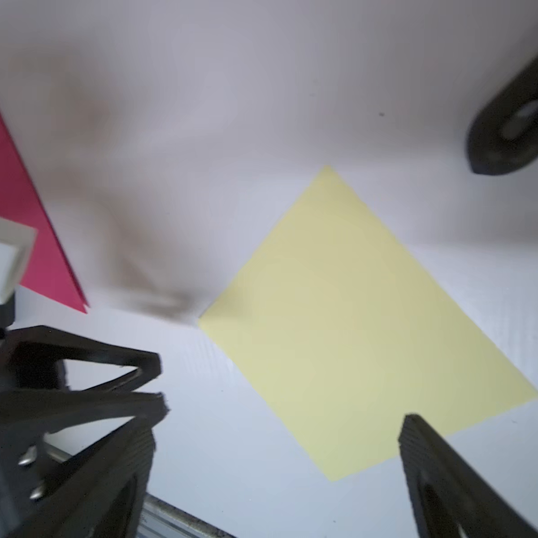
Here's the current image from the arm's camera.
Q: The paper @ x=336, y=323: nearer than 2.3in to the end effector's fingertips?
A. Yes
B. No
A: B.
